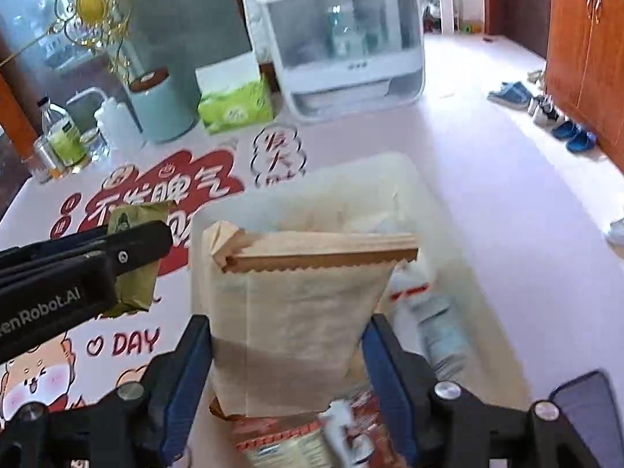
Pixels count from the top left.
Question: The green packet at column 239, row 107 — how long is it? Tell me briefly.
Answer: Estimated 5.3in.

